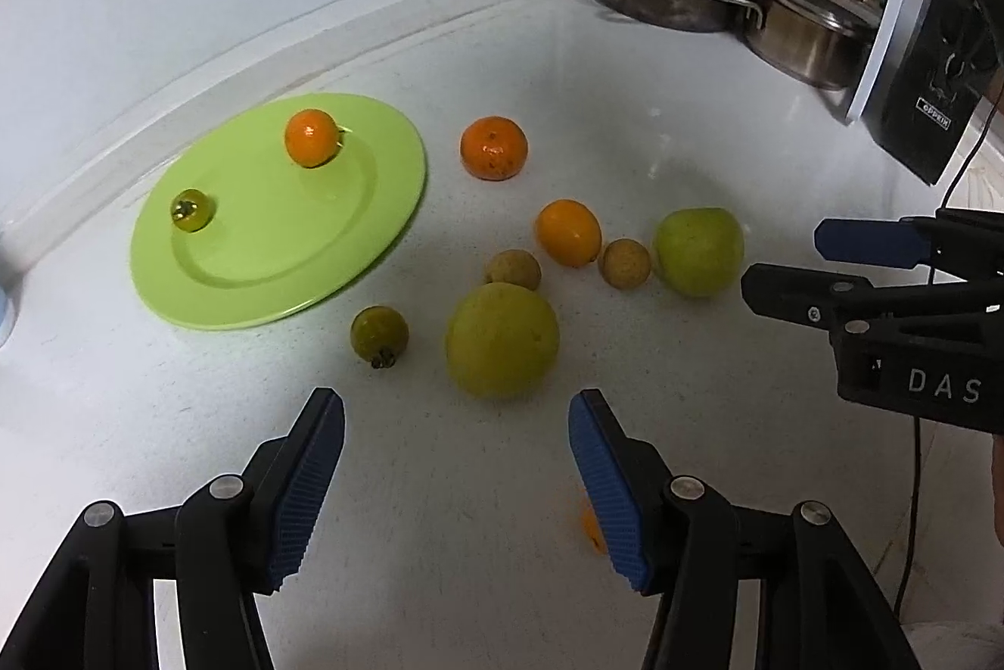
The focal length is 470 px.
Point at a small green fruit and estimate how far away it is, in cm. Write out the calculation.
Position in the image: (379, 335)
Endpoints: (356, 317), (403, 353)
Span in pixels = sqrt((403 - 356)^2 + (353 - 317)^2) = 59 px
Real span ≈ 2.8 cm
Depth = focal length * real span / span in pixels = 470 * 2.8 / 59 = 22.3 cm
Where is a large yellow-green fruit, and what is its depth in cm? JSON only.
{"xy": [502, 339], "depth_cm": 18.5}
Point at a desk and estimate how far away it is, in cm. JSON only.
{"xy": [651, 129], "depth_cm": 32.5}
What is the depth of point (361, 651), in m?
0.148
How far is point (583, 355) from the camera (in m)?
0.223
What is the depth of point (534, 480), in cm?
19.0
